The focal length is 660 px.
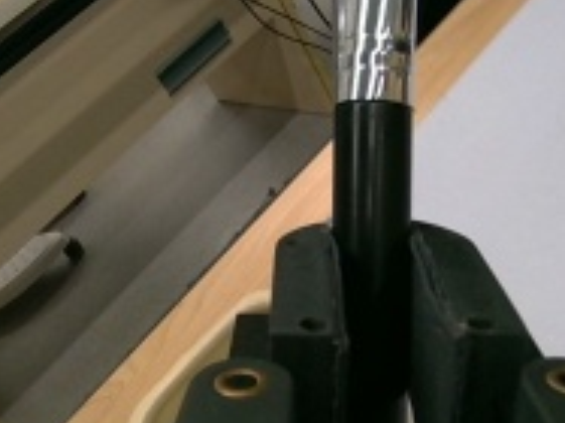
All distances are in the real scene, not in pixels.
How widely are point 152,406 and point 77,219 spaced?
2014mm

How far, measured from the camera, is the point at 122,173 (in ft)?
7.356

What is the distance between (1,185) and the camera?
135.5 centimetres

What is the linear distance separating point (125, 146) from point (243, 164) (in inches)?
18.35

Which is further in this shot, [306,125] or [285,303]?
[306,125]

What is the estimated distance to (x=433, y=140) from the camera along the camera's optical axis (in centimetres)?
46.4

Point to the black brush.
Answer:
(373, 255)

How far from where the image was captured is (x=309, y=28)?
5.689 feet

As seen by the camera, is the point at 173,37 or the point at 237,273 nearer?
the point at 237,273

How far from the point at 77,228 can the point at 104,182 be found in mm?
217

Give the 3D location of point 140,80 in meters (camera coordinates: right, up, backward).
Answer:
(-0.317, 0.293, -1.496)

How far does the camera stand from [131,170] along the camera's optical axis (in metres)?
2.221

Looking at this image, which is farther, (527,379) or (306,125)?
(306,125)

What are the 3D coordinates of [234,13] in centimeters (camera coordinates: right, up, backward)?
(-11.6, 47.7, -161.6)

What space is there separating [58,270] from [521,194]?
1.792 m

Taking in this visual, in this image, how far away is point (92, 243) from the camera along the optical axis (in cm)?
200.3

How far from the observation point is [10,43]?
3.234 feet

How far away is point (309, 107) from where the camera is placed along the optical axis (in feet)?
6.329
